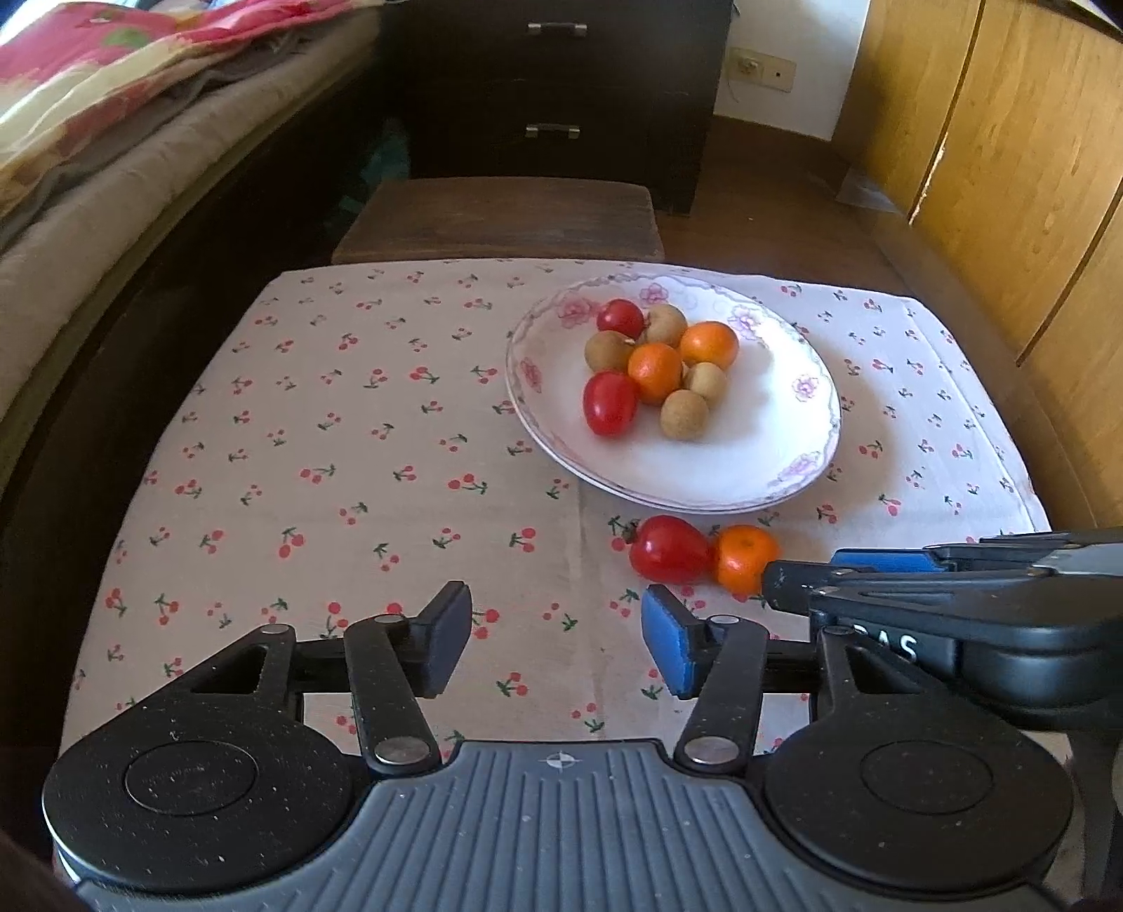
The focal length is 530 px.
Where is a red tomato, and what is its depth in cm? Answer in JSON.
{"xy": [610, 400], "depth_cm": 26.5}
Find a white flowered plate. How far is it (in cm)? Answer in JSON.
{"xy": [770, 438], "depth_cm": 28.1}
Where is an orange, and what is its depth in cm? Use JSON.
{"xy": [711, 340], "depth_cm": 29.0}
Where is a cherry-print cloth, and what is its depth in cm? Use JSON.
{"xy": [349, 460], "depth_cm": 26.7}
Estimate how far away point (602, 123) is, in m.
0.77
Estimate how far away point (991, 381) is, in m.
0.66
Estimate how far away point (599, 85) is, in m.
0.71
